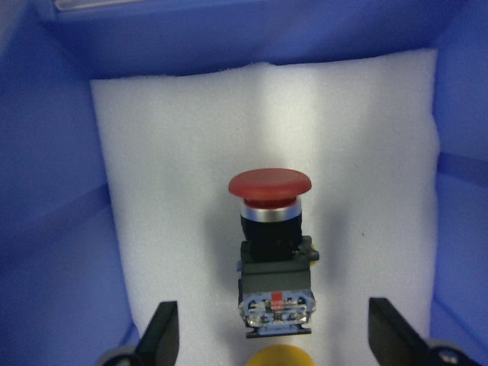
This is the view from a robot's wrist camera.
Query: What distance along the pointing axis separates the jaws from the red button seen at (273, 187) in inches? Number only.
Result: 0.5
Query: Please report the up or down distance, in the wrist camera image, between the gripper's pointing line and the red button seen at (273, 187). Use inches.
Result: up: 2.1
